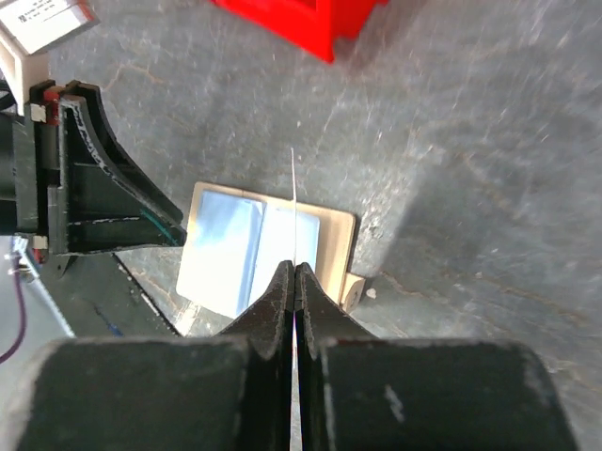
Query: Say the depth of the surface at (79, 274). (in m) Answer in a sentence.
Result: The distance from the camera to the surface at (79, 274) is 0.421 m.
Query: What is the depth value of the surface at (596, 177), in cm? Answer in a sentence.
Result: The range from the camera to the surface at (596, 177) is 18.8 cm.
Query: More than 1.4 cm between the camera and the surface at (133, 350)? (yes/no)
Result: Yes.
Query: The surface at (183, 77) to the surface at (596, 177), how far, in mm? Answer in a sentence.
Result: The straight-line distance between the surface at (183, 77) and the surface at (596, 177) is 328 mm.
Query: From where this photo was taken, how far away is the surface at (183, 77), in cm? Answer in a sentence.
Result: The camera sees the surface at (183, 77) at a depth of 34.7 cm.
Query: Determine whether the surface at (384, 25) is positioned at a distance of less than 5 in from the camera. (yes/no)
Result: No.
